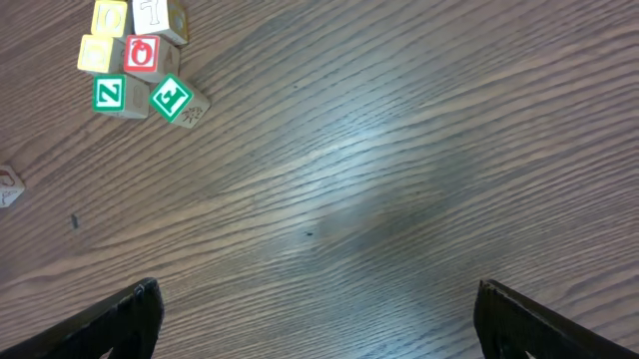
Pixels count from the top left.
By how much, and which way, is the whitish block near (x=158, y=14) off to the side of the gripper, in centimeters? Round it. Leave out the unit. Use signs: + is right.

-13

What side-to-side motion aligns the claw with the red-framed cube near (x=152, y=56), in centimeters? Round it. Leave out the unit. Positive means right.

-13

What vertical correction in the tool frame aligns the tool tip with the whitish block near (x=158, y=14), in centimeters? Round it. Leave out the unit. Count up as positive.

8

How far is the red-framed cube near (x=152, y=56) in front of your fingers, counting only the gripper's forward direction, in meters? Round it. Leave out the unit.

0.20

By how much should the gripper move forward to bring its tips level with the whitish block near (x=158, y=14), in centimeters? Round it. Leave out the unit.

22

